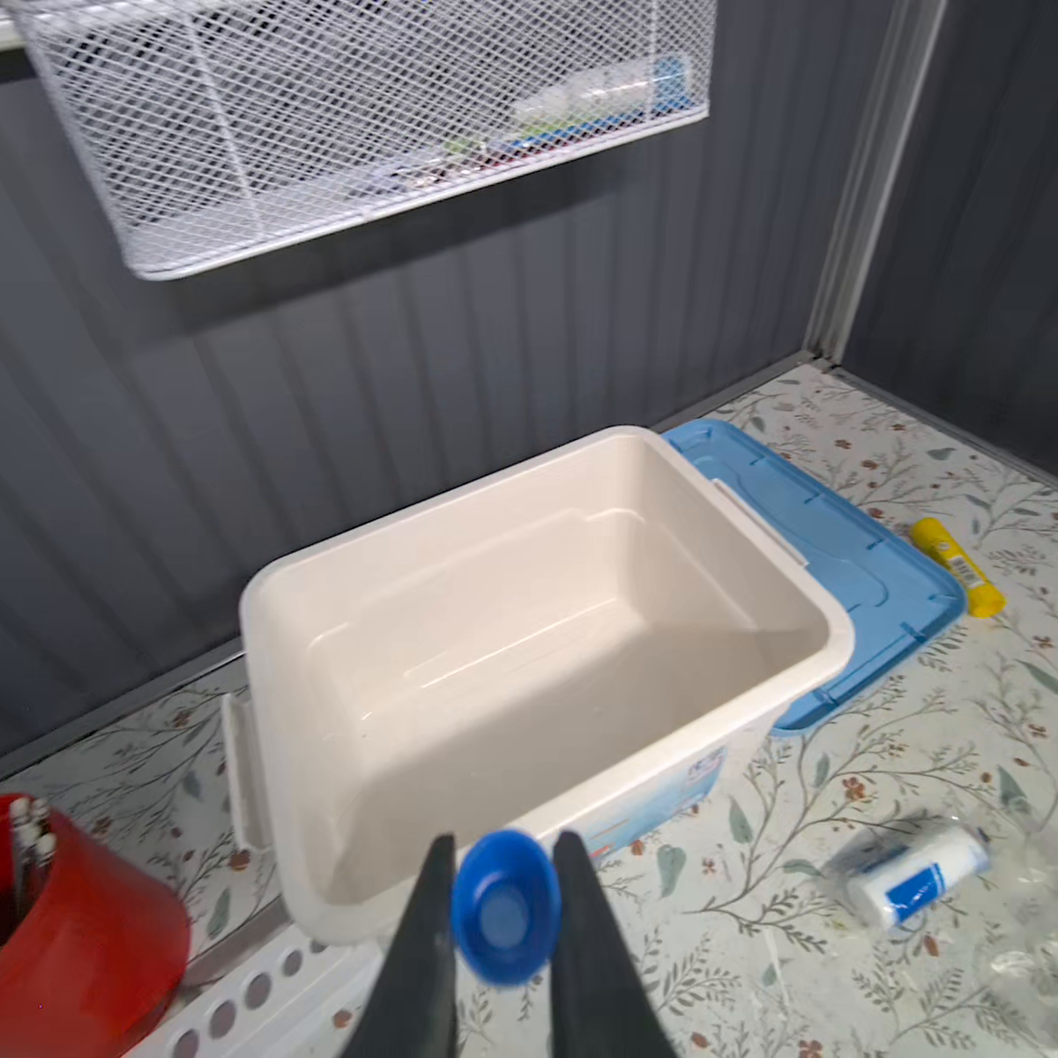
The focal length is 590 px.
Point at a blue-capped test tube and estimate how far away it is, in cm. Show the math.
Pixel: (503, 911)
Endpoints: (502, 987), (510, 830)
Span in the image = sqrt((510 - 502)**2 + (987 - 830)**2) = 157 px
Actual span ~ 2.2 cm
Depth = focal length * actual span / span in the image = 590 * 2.2 / 157 = 8.3 cm
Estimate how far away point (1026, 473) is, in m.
0.63
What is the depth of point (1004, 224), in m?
0.63
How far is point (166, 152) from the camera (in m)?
0.28
